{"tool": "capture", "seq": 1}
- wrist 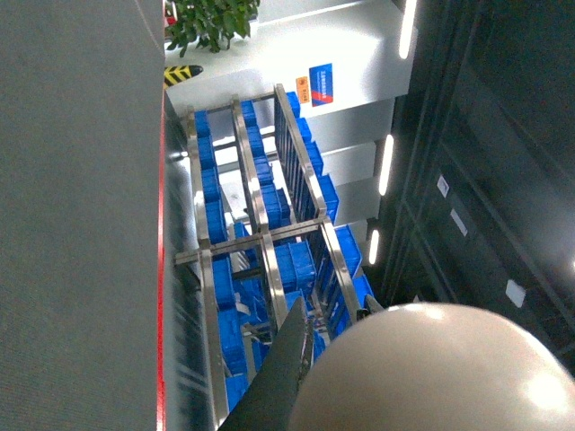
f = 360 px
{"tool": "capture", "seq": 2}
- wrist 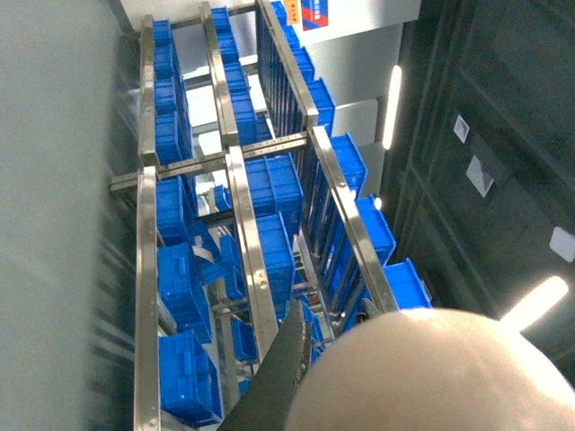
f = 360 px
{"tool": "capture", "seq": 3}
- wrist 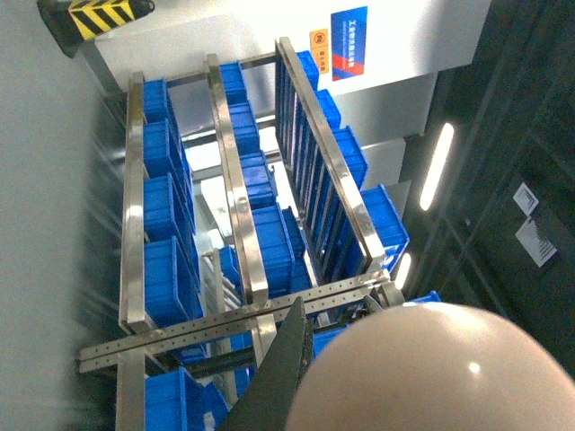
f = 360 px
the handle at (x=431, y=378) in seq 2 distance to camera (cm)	6.6
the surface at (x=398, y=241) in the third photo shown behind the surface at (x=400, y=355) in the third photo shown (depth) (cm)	166.0
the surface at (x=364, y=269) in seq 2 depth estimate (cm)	178.5
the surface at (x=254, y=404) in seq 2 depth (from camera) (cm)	7.3
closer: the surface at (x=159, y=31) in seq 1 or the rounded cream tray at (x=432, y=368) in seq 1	rounded cream tray at (x=432, y=368) in seq 1
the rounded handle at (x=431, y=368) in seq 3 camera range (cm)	6.6
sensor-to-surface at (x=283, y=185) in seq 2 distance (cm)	218.3
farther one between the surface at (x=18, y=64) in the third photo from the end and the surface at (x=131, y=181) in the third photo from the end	surface at (x=131, y=181) in the third photo from the end
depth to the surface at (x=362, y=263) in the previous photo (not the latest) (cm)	180.3
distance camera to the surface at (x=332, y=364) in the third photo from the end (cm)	7.6
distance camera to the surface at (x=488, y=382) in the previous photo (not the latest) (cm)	6.3
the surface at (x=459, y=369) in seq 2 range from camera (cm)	6.6
